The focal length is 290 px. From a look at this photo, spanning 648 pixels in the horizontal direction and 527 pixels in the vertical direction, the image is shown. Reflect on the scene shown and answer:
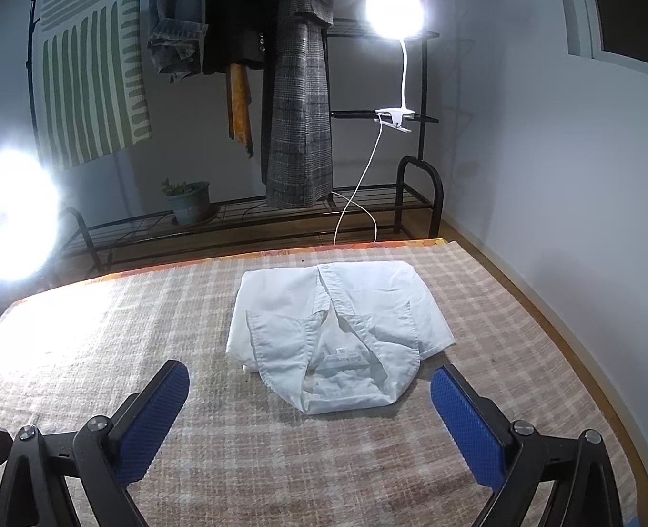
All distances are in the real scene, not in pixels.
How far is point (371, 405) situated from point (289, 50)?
27.69 inches

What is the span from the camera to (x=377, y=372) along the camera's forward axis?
0.31 metres

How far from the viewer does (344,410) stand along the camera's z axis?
11.20 inches

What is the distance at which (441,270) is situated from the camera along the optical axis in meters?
0.52

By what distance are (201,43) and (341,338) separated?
0.74 meters

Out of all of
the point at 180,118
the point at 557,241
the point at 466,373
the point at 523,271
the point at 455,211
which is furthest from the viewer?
the point at 455,211

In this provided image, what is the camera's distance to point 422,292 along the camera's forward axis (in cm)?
40.2

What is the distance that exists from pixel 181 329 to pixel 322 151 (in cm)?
59.8

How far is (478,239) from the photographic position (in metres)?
1.23

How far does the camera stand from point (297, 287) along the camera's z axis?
1.341 feet

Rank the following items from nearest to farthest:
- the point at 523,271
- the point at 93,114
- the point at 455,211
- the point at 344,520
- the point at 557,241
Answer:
the point at 344,520 < the point at 93,114 < the point at 557,241 < the point at 523,271 < the point at 455,211

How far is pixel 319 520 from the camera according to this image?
18.5cm

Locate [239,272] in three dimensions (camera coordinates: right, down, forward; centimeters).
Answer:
(-14.9, 1.5, 50.5)

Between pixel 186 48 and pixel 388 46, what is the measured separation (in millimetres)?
1049

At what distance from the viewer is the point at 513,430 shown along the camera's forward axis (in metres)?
0.06

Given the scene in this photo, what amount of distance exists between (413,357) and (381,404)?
2.70 inches

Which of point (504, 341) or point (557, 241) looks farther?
point (557, 241)

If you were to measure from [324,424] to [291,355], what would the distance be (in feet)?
0.28

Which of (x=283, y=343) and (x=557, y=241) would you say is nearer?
(x=283, y=343)

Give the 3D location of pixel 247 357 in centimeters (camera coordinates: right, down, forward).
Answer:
(-8.4, 10.4, 30.5)

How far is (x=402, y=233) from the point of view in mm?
1226

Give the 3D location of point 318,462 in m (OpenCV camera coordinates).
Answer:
(-0.003, 0.190, 0.235)

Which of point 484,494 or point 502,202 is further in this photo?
point 502,202
